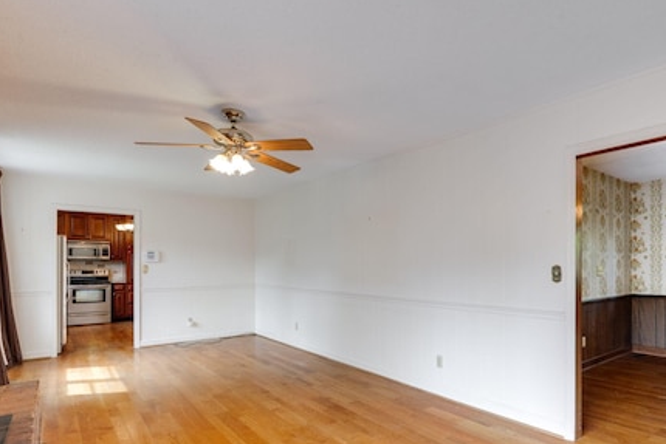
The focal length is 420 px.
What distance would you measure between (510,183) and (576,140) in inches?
24.3

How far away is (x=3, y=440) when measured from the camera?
2.38 m

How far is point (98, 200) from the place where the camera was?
21.2ft

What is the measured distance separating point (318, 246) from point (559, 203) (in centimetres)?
349

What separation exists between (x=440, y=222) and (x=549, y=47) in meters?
1.96

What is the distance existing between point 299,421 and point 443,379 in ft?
4.68

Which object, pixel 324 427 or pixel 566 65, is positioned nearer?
pixel 566 65

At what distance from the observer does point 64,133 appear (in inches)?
165

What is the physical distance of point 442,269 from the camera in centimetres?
393

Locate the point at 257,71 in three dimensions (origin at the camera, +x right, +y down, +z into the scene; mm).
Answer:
(-435, -904, 2750)

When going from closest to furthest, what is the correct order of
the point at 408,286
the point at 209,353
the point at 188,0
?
the point at 188,0 < the point at 408,286 < the point at 209,353

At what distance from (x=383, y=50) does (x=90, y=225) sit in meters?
8.56

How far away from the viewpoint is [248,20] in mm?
2211

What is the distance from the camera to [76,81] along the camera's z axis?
3.00 meters

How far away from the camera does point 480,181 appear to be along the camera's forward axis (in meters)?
3.63

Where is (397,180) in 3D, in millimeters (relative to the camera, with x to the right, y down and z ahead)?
(723, -436, 4555)

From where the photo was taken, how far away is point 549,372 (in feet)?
9.63

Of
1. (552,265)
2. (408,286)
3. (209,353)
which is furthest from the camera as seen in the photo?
(209,353)

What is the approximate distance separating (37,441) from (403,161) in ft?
12.1

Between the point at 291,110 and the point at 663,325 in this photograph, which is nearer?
the point at 291,110

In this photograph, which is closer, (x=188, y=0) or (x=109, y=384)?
(x=188, y=0)

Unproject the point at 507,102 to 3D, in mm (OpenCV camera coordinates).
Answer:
(1298, -868, 3057)

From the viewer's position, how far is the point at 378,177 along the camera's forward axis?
15.8 ft
